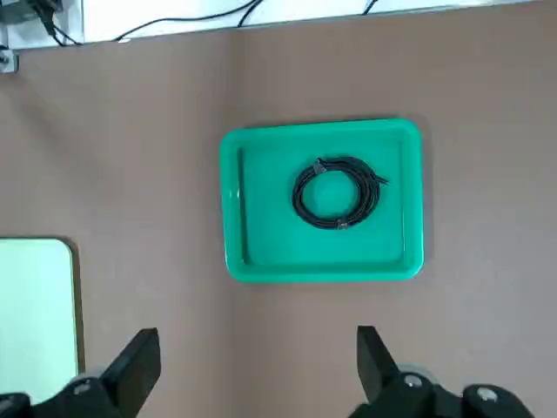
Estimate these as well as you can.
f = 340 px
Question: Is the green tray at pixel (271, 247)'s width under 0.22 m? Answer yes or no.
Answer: no

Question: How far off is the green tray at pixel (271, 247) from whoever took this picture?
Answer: about 0.606 m

